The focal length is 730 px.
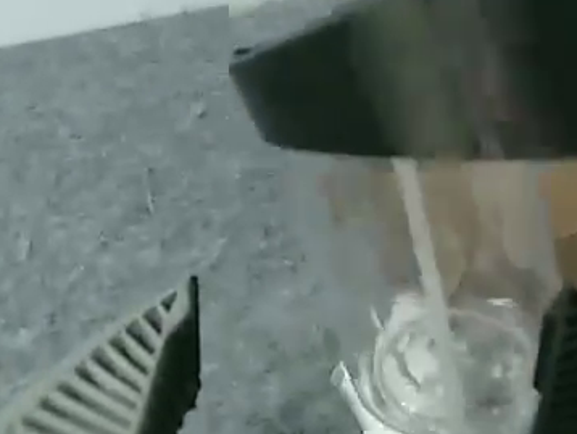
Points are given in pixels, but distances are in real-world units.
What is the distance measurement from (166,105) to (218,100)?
0.030 metres

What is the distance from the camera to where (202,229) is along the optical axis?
346 mm

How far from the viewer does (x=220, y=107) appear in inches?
16.35

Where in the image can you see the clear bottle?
(474,254)

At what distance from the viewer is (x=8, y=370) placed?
0.293 meters

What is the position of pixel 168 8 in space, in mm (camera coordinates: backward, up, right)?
(-490, 142, -82)

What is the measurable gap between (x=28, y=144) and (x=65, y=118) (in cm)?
2.7

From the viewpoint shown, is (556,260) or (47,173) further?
(47,173)

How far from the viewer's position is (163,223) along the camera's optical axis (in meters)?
0.349

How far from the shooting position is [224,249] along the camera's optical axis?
0.337 m

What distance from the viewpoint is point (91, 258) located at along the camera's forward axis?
0.333 metres

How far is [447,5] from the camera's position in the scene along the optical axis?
0.068 m

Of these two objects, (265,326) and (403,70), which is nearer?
(403,70)

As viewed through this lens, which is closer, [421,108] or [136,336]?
[421,108]

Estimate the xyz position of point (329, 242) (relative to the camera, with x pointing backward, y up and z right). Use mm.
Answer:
(-340, -12, 19)

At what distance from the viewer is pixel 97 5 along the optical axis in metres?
0.469

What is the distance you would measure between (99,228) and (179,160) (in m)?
0.059

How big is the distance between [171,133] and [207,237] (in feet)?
0.274
